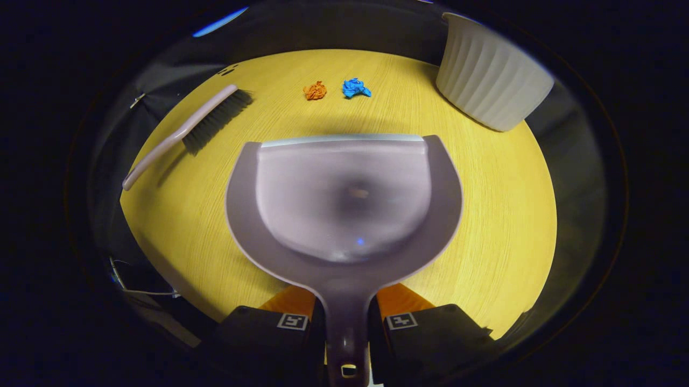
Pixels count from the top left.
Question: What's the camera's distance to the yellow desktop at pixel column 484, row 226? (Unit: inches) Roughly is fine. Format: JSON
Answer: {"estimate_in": 6}

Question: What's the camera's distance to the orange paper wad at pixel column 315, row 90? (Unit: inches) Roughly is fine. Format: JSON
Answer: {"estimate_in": 8}

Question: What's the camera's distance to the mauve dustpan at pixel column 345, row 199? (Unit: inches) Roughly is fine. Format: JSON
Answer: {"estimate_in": 6}

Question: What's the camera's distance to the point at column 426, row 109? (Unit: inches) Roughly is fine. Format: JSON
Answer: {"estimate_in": 8}

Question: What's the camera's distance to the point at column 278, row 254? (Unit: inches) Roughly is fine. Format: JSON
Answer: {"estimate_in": 5}

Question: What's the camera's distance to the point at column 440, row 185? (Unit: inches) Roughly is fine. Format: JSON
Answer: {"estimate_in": 6}

